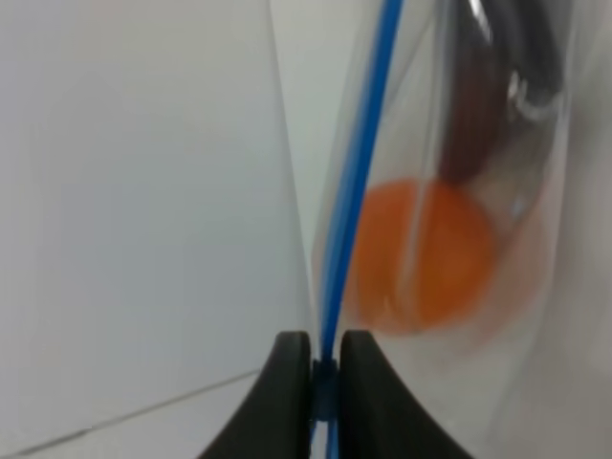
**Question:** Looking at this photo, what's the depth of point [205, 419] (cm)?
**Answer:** 46.8 cm or so.

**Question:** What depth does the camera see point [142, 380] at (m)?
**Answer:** Estimated at 0.443 m.

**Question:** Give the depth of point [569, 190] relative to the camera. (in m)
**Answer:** Roughly 0.247 m.

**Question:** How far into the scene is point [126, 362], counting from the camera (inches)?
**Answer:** The camera is 17.2 in from point [126, 362].

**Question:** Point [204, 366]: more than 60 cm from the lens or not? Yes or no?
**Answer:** No.

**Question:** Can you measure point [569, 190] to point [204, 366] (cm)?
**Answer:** That's roughly 31.3 cm.

